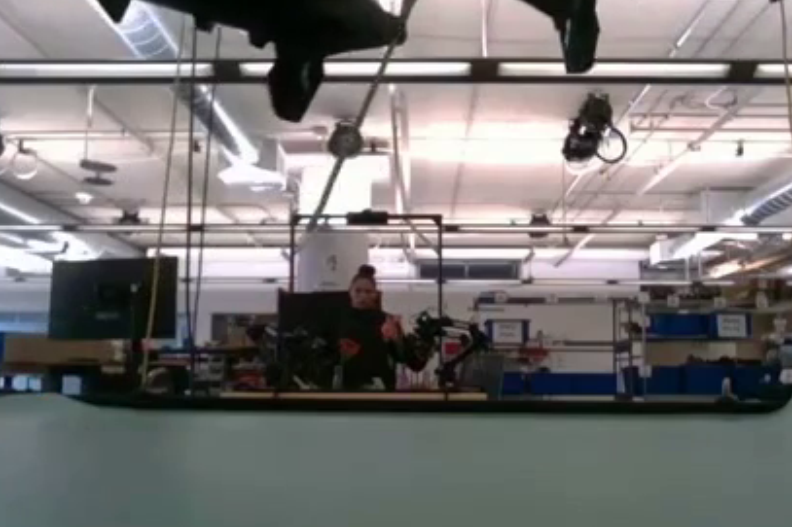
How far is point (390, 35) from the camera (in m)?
0.433
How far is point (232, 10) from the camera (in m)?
0.431
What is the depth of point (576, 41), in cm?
45.2
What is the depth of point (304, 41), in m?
0.437
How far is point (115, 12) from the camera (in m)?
0.454
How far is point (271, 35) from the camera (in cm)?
45.6
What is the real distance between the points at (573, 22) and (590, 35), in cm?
2.9
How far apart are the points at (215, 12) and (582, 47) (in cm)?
25.9
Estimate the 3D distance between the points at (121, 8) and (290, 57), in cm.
12.7
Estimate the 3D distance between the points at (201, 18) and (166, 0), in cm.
2.7
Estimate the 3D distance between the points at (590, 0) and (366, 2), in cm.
16.0
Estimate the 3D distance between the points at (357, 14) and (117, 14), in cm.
17.8
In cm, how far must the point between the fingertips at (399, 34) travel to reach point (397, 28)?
0.5
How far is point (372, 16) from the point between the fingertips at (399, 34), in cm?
2.2
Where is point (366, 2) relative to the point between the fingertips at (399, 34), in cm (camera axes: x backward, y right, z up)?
0.7, -2.2, 1.8
